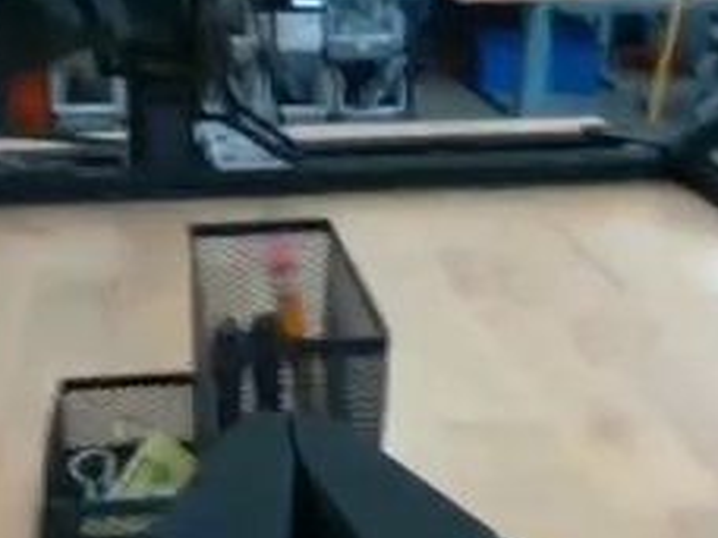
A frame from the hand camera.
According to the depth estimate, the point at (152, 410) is 37.7cm from the camera.
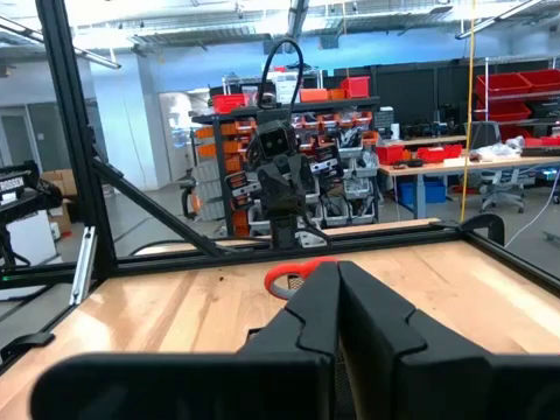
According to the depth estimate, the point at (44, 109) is 438.8cm from the camera.
